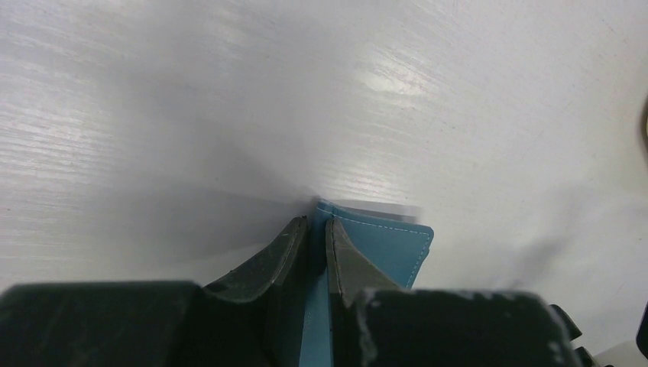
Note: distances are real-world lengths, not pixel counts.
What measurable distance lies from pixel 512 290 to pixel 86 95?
0.969 feet

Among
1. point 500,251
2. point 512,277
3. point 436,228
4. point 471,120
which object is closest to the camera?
point 471,120

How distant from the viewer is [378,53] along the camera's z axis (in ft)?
0.440

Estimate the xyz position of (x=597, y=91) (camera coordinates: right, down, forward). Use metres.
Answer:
(0.169, -0.060, 0.205)

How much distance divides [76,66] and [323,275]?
0.115 metres

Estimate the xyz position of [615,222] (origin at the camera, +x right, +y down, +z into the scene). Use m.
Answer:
(0.255, 0.031, 0.291)

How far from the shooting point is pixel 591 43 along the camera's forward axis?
0.185 m

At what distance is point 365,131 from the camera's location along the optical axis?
0.147m

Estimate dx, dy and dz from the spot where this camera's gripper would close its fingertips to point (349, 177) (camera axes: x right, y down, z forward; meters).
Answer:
(0.014, -0.021, 0.004)

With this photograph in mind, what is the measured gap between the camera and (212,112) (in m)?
0.117

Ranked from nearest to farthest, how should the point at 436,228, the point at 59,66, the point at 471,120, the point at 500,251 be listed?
the point at 59,66
the point at 471,120
the point at 436,228
the point at 500,251

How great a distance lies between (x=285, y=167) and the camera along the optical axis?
0.452 feet

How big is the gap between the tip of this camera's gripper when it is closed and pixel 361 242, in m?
0.025

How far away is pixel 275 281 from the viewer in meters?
0.078

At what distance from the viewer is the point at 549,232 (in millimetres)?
251

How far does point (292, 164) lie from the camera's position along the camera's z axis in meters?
0.139

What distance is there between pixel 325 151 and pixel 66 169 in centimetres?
9.2

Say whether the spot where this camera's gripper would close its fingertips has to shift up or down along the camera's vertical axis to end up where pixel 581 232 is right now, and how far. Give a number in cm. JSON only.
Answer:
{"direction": "down", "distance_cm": 2.1}

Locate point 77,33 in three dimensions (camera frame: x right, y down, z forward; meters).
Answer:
(-0.072, -0.044, 0.094)

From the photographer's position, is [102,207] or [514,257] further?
[514,257]

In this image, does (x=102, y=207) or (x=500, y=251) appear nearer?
(x=102, y=207)

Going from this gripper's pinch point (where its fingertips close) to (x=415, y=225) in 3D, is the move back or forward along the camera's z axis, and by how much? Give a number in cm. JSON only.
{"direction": "forward", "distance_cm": 2.3}

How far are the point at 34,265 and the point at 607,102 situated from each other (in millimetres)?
313

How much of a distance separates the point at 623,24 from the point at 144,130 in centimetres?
25.5

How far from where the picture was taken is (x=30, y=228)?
0.357 feet

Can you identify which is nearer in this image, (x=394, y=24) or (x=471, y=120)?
(x=394, y=24)

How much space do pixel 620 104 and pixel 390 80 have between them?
189mm
